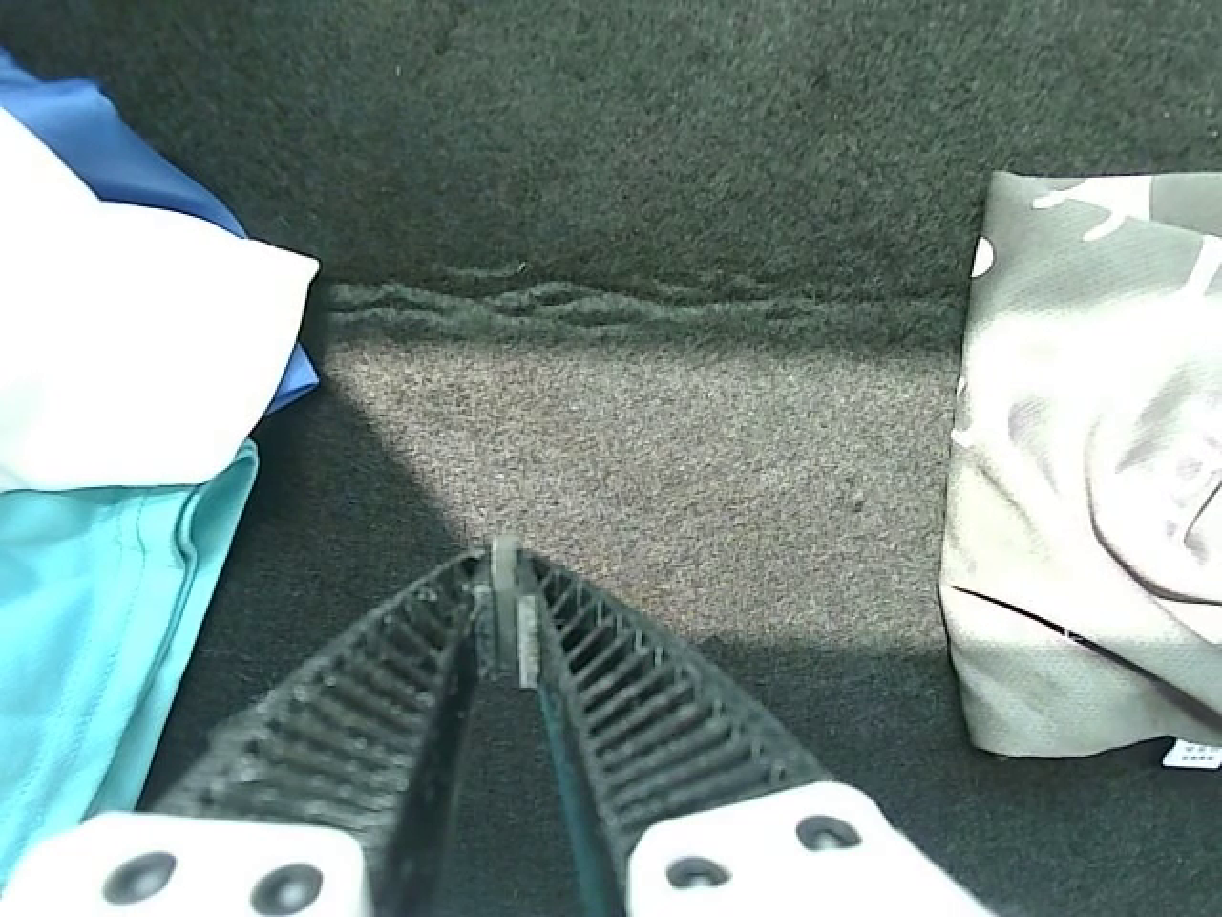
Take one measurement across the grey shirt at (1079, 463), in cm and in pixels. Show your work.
True size ≈ 15.9 cm
Edges: (1079, 178), (1079, 757)
Size in the image = 757 - 178 = 579 px
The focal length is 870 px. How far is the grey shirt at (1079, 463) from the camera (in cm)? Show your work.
Depth = focal length * true size / size in the image = 870 * 15.9 / 579 = 23.9 cm
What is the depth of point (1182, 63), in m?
0.214
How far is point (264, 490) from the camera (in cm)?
23.9
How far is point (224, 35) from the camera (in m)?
0.216
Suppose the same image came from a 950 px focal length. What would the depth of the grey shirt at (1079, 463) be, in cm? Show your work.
Depth = focal length * true size / size in the image = 950 * 15.9 / 579 = 26.1 cm
